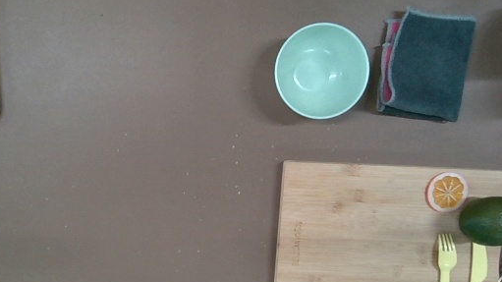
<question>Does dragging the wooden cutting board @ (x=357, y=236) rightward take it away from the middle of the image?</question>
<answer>yes</answer>
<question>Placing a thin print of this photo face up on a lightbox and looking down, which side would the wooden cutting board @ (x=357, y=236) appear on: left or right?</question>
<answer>right</answer>
